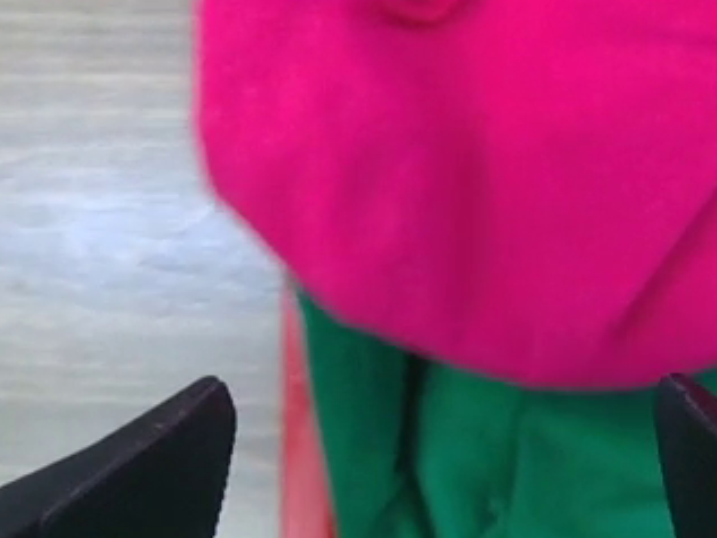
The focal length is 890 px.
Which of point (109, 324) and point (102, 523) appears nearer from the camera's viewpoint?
point (102, 523)

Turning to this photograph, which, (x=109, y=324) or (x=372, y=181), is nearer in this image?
(x=372, y=181)

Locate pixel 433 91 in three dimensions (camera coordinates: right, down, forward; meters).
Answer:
(0.017, -0.039, 0.193)

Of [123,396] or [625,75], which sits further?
[123,396]

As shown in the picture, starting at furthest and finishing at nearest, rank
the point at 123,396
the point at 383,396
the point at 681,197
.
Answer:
the point at 123,396, the point at 383,396, the point at 681,197

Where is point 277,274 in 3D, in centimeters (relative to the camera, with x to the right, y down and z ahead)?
(-2.5, 0.2, 29.1)

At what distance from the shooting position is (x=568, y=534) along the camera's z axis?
0.642 ft

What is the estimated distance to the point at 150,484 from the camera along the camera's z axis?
117 millimetres

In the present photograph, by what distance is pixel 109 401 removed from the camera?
306 millimetres

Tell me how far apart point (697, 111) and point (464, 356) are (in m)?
0.07

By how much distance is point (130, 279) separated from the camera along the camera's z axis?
30.3 centimetres

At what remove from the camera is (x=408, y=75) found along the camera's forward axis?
19.0 cm

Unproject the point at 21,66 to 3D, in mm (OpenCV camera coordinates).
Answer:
(-110, -67, 310)

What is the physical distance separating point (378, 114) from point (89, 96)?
0.15 metres

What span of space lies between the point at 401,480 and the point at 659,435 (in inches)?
3.57

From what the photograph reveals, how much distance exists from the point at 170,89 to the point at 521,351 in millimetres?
170

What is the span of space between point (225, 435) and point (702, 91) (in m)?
0.12

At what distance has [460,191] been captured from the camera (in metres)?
0.19

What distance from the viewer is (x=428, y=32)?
0.20m

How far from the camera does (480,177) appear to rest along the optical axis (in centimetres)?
19.2

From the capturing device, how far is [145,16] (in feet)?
0.98

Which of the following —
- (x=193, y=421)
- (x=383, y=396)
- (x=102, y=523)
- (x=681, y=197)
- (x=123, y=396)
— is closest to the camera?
(x=102, y=523)

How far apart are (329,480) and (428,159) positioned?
76 millimetres
